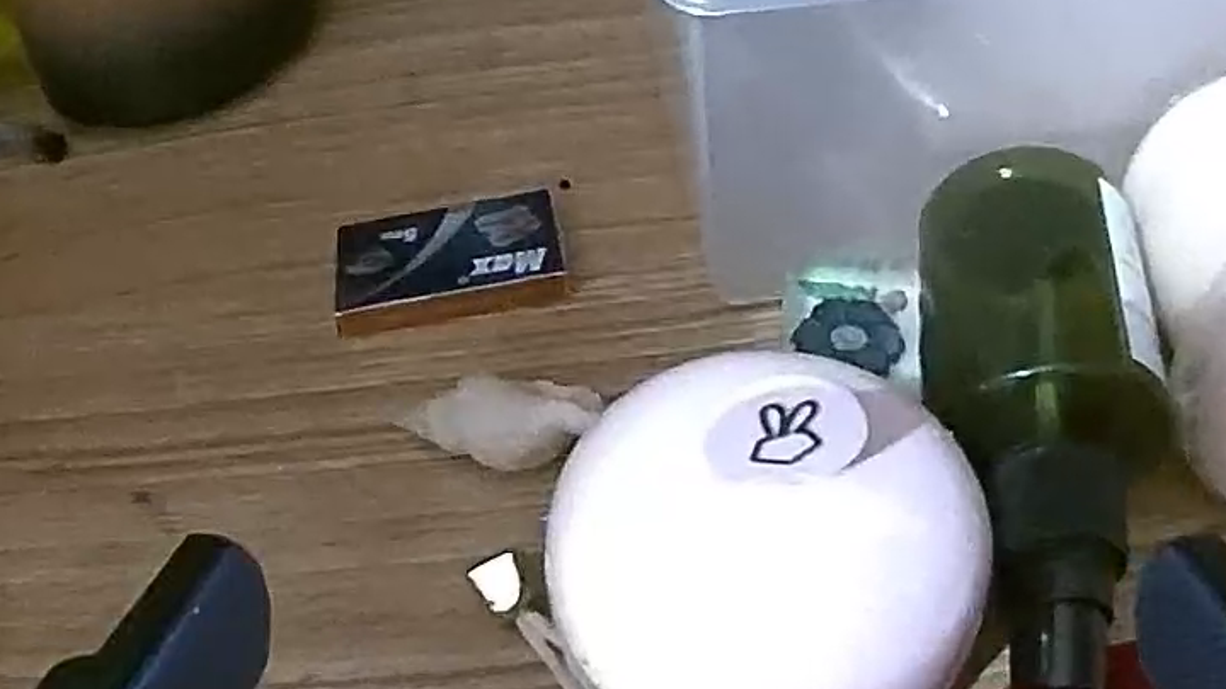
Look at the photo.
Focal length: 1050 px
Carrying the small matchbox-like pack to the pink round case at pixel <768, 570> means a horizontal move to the right in the frame.
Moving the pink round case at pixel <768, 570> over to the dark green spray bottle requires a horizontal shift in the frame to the right.
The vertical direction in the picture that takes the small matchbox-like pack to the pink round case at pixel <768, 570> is down.
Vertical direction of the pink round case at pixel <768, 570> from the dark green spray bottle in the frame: down
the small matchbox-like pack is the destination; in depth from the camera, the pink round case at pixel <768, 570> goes farther
